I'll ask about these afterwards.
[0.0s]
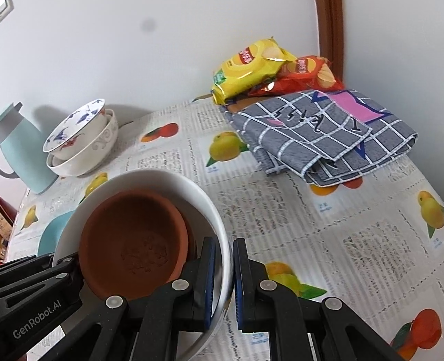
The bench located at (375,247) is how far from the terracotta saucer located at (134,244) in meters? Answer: 0.245
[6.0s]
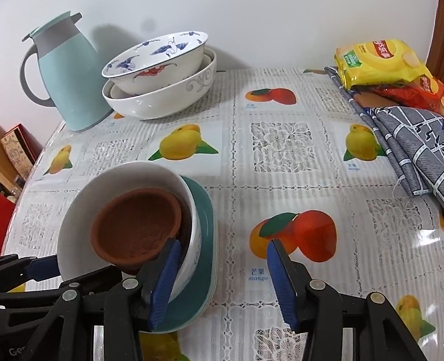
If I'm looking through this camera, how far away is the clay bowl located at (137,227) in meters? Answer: 0.147
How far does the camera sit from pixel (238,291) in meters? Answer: 0.166
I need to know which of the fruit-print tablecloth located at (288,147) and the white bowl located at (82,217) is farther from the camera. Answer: fruit-print tablecloth
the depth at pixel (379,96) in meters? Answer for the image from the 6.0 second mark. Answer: 0.297
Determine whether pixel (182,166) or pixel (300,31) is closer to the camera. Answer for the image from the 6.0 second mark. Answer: pixel (182,166)
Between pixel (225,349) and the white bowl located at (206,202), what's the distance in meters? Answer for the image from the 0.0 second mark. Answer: 0.161
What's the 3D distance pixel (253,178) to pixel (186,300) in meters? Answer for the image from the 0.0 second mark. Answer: 0.237
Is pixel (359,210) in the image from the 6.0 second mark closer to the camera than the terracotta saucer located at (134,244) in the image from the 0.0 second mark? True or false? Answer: false
